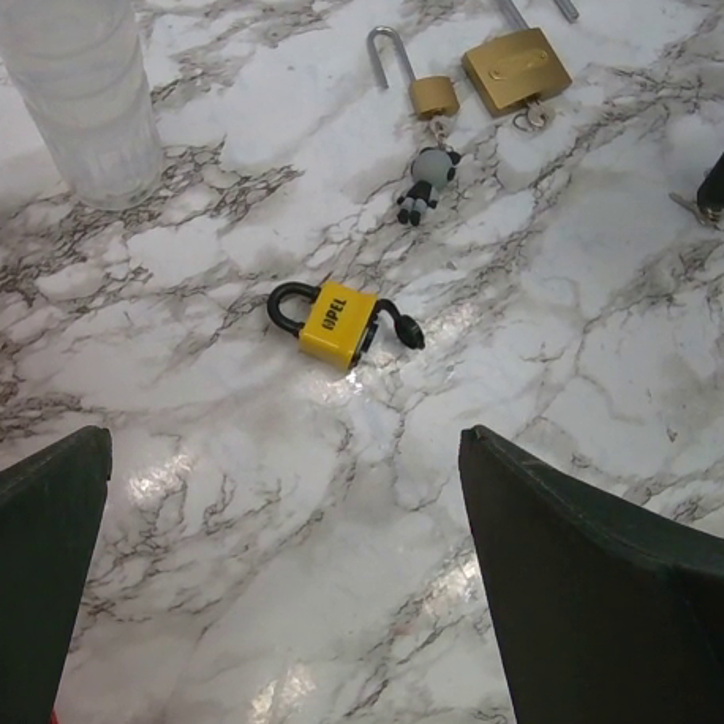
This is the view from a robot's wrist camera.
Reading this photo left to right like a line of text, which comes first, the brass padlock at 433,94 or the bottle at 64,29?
the bottle

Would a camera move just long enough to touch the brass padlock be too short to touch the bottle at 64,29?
no

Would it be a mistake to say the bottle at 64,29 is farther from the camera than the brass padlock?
yes

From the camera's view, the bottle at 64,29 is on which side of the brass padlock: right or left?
left

